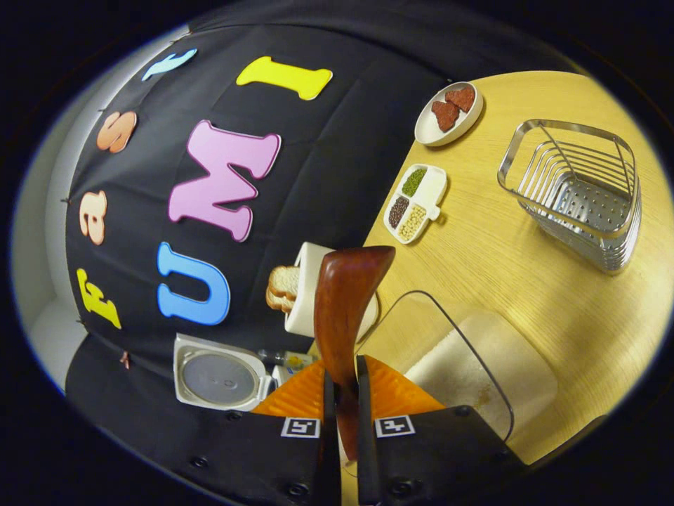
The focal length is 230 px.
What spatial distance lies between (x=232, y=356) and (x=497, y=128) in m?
0.693

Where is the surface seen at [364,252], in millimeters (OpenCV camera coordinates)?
(11, 0, 88)

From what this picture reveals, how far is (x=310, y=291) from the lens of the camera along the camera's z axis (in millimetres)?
362

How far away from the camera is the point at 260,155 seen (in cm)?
55.7

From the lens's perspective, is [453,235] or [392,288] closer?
[453,235]

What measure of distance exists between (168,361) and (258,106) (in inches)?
44.27

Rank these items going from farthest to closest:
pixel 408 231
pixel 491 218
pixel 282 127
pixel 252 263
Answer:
pixel 252 263
pixel 282 127
pixel 408 231
pixel 491 218

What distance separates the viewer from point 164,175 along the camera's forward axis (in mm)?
529

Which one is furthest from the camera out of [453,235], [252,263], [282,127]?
[252,263]

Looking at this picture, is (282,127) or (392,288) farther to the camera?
(282,127)

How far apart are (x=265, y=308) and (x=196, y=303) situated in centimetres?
26.2

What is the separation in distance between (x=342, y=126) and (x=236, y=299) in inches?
27.66

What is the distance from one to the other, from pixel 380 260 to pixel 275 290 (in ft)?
1.176

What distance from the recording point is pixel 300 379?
0.106 metres

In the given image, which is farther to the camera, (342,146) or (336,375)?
(342,146)

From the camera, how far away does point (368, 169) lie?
0.602m

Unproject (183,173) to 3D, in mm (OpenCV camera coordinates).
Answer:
(-478, -281, 540)

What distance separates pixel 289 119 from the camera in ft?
1.721

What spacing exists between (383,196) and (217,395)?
78.0cm

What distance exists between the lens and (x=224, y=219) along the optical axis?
2.015 feet

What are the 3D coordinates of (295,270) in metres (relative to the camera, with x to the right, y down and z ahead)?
(-0.078, 0.038, 0.423)

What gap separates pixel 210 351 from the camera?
39.8cm

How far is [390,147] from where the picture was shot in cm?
58.1
